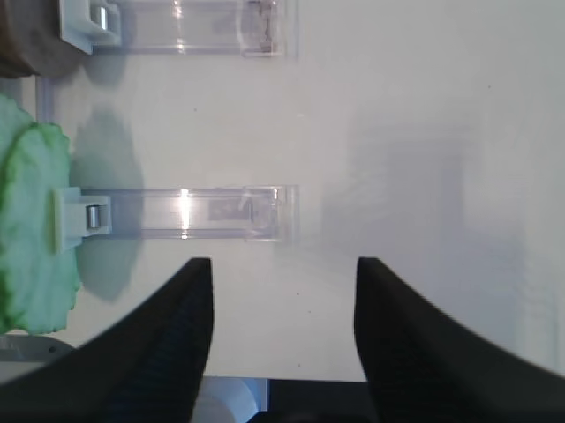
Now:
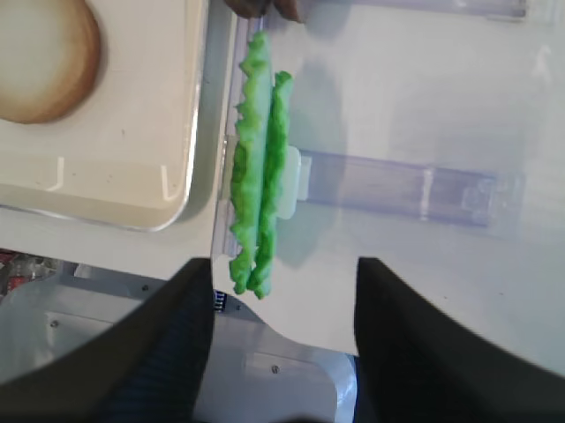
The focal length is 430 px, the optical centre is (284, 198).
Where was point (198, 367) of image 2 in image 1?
on the gripper
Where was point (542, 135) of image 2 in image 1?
[306, 151]
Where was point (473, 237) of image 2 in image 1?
[264, 248]
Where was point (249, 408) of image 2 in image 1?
out of view
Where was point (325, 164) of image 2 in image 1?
[123, 200]
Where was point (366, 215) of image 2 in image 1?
[169, 241]
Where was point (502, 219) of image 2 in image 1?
[286, 229]
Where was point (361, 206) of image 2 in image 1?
[163, 234]
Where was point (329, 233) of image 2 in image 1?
[138, 263]
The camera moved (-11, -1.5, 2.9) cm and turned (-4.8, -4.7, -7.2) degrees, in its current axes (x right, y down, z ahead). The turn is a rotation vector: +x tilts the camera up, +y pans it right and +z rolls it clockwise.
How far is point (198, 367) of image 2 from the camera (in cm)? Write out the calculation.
Match in image 1: it moves with the camera, so can't triangulate
Depth ≈ 10.5 cm
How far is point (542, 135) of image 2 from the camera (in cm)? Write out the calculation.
Match in image 1: (306, 151)
Lens distortion: small
Without the rotation = (306, 151) rotated by (4.8, 4.7, 7.2) degrees = (350, 119)
Disparity in x = 350 − 542 = -192 px
Pixels from centre = 350 − 284 = 66 px
Depth = (focal length × move right − pixels from centre × move ahead) ÷ disparity = (430 × (-11) − 66 × 2.9) ÷ (-192) = (-4730 − 191.4) ÷ (-192) = -4921.4 ÷ (-192) = 25.6 cm
